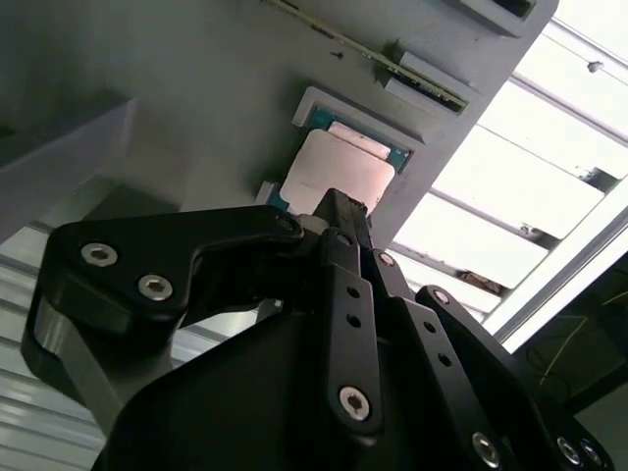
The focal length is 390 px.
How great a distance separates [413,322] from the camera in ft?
0.309

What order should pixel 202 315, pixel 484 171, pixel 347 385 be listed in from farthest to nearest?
pixel 484 171, pixel 202 315, pixel 347 385

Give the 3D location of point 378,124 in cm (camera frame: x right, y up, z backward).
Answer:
(2.8, 4.6, -16.6)

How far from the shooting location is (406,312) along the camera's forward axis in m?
0.098

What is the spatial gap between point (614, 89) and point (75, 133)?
0.225 metres

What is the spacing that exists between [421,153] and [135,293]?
0.147 metres

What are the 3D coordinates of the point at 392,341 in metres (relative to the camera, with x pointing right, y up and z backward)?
(0.020, -0.027, -0.098)

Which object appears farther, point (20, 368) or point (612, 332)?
point (612, 332)

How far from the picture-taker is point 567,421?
8.7cm

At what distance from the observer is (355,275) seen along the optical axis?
10.4cm

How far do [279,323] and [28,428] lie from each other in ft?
1.251

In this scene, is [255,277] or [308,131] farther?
[308,131]

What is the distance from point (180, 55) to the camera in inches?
6.51

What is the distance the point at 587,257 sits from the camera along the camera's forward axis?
0.707ft

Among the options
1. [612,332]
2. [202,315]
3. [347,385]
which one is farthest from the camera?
[612,332]

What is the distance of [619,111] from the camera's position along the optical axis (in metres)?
0.176

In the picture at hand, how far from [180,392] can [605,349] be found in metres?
1.722

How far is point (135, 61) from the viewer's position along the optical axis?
167 mm

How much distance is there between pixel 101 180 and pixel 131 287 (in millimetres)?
153

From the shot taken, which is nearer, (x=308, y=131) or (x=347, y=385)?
(x=347, y=385)

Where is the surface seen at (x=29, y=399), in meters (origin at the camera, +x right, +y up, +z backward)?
(-0.232, -0.137, -0.315)

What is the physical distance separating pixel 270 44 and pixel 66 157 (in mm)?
91

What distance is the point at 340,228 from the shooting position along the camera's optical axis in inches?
5.36
